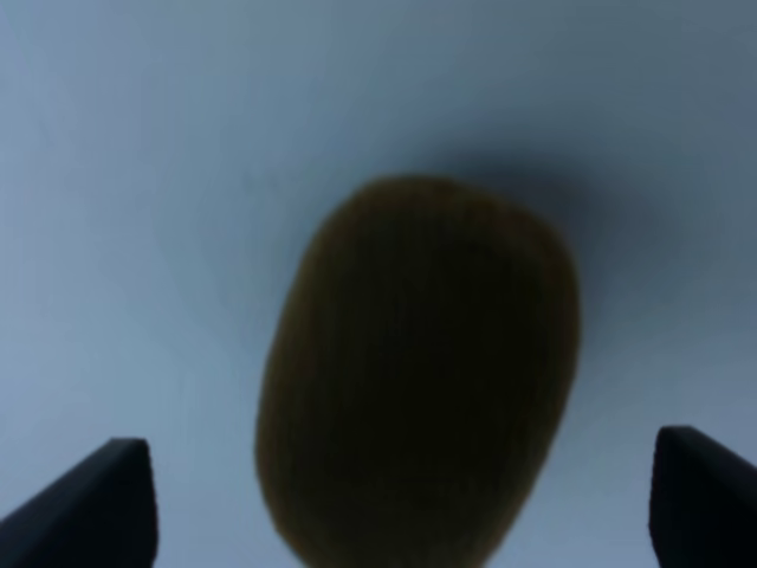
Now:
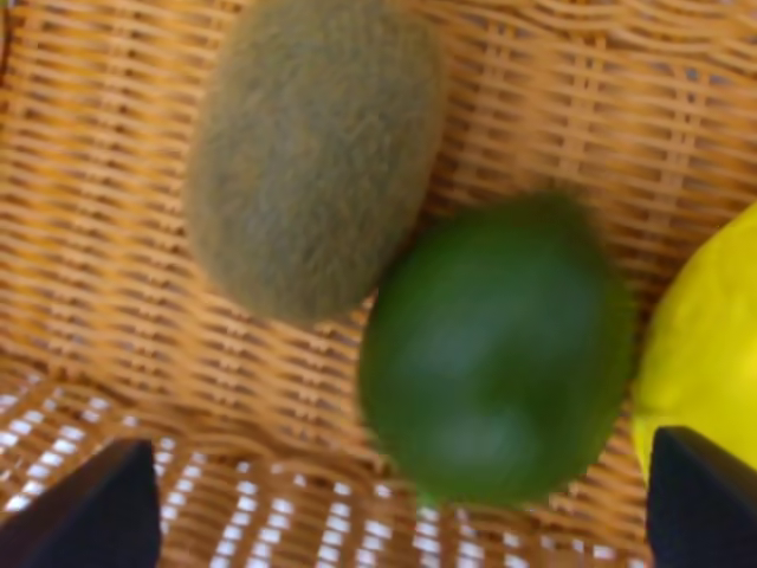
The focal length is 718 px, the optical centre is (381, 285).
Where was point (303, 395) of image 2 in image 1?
out of view
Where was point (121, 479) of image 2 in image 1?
on the gripper
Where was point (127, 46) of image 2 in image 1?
out of view
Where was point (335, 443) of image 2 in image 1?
out of view
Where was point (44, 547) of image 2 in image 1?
on the gripper
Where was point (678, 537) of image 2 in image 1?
on the gripper
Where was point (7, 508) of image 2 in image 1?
on the gripper
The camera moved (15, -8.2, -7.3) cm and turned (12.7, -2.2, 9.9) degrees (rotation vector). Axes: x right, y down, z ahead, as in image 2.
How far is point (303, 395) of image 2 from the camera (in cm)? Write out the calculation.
In image 1: out of view, so can't triangulate
Estimated depth ≈ 21.0 cm
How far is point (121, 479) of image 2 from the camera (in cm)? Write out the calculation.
In image 1: it moves with the camera, so can't triangulate
Estimated depth ≈ 11.0 cm
